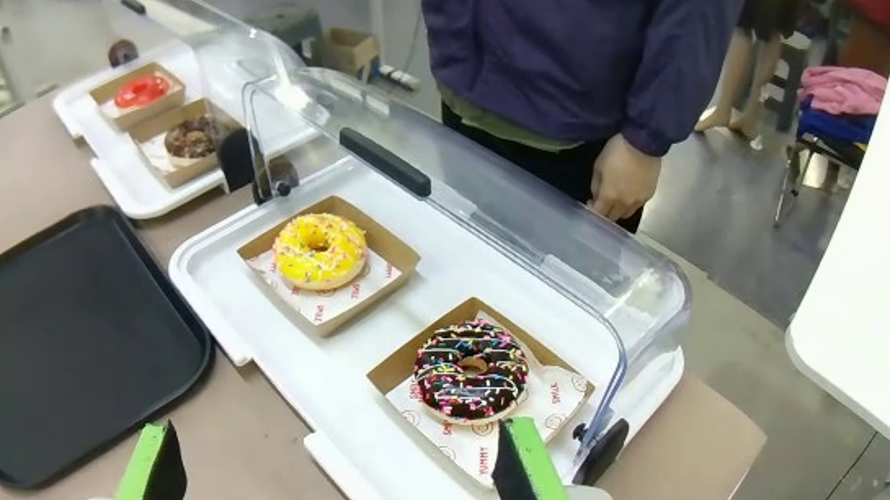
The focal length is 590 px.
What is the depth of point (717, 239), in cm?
182.3
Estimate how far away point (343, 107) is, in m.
0.483
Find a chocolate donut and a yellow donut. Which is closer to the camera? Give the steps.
Chocolate donut: pixel (471, 370), depth ≈ 46.6 cm
Yellow donut: pixel (319, 250), depth ≈ 60.1 cm
Compare the depths: 46.6 < 60.1
Closer to the camera: chocolate donut
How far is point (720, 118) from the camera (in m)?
2.291
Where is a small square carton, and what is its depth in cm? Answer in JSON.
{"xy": [123, 116], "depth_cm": 82.8}
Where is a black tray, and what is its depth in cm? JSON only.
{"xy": [75, 340], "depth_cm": 56.1}
